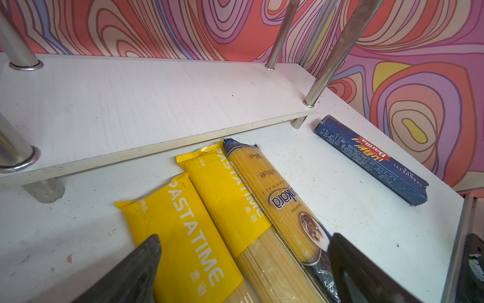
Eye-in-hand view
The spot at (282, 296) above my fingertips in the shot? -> No.
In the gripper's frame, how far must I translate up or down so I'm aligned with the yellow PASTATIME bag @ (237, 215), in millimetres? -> It's 89mm down.
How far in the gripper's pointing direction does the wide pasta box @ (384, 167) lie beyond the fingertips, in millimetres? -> About 267mm, forward only.
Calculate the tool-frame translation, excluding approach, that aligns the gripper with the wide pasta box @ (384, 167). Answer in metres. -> The gripper should go 0.328m to the right and 0.126m down.
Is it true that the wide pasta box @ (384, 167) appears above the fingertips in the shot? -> Yes.
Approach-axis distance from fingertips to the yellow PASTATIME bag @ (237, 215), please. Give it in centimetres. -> Close to 10.4cm.
